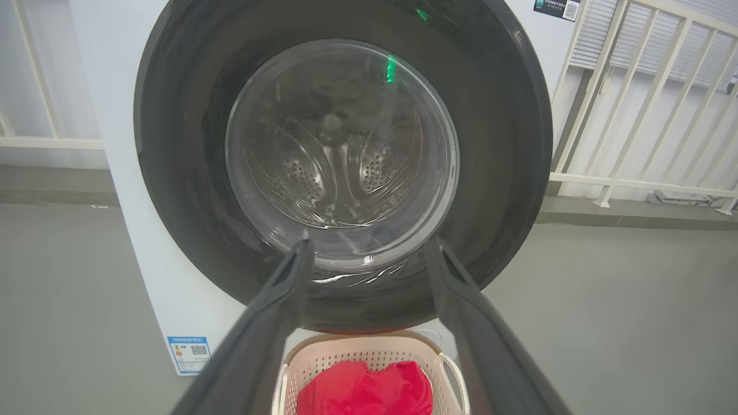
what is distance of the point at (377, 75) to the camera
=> Approximately 352 mm
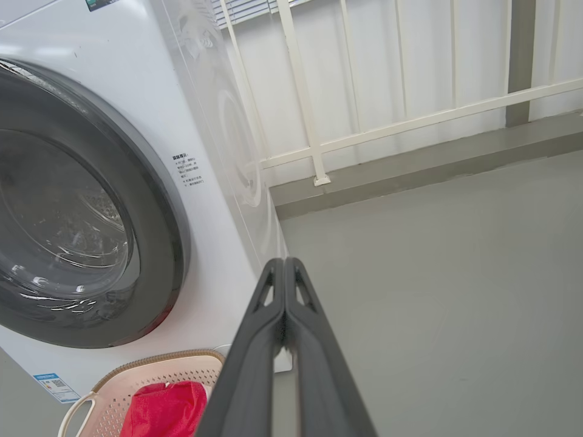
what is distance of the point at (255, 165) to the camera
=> Approximately 759 mm
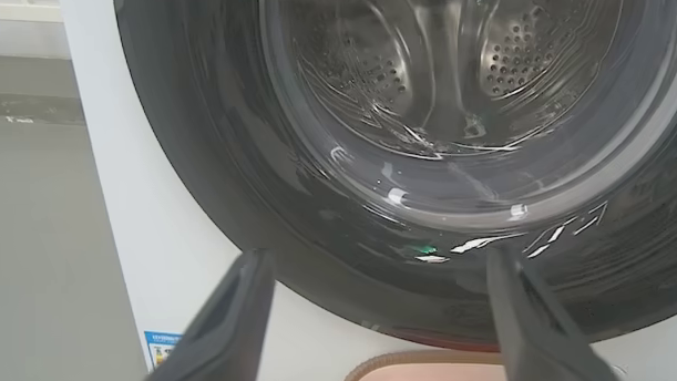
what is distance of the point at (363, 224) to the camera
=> Approximately 463 mm
